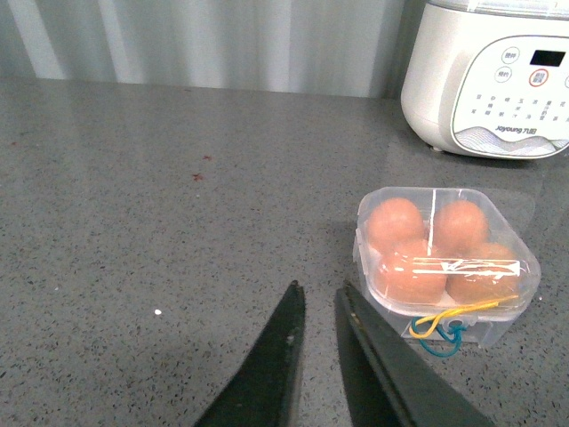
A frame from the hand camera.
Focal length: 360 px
**Camera distance of pixel (330, 197)?**
37.1 centimeters

**Find the box and give the pixel. (Use 'missing' if it's out of view.)**
(444, 253)

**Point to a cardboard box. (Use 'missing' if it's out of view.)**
missing

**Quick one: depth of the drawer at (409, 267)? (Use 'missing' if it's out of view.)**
missing

